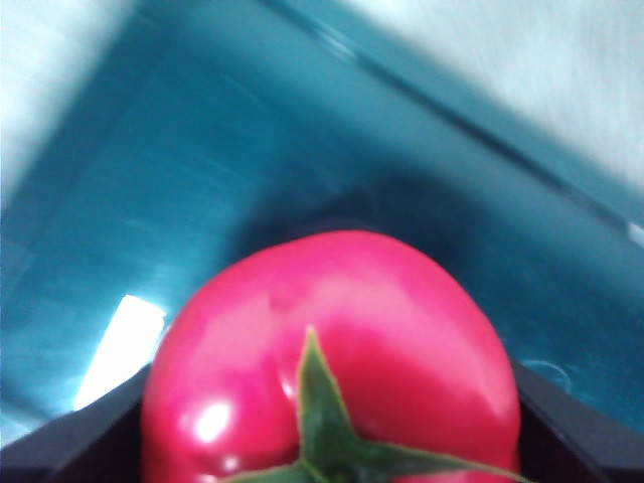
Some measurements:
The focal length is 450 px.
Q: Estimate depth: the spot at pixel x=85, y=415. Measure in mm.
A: 82 mm
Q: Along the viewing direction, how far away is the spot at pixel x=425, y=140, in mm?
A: 133 mm
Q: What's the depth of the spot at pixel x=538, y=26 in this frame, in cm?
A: 13.7 cm
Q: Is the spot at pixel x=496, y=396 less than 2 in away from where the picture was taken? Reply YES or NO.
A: NO
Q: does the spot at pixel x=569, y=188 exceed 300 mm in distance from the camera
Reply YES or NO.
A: NO
